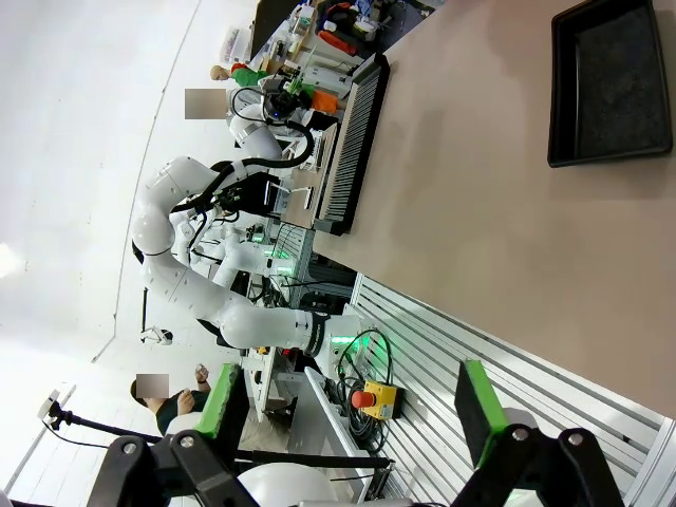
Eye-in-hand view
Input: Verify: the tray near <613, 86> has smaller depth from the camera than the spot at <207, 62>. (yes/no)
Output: Yes.
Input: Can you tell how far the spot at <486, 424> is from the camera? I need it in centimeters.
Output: That's 10.5 centimeters.
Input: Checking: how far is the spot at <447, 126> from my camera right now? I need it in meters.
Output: I'd say 0.578 meters.
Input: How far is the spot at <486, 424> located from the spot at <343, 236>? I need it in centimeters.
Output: The distance is about 86.7 centimeters.
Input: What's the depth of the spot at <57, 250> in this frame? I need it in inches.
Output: Estimated at 172.1 inches.
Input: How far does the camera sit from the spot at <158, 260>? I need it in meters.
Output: 0.932 meters.
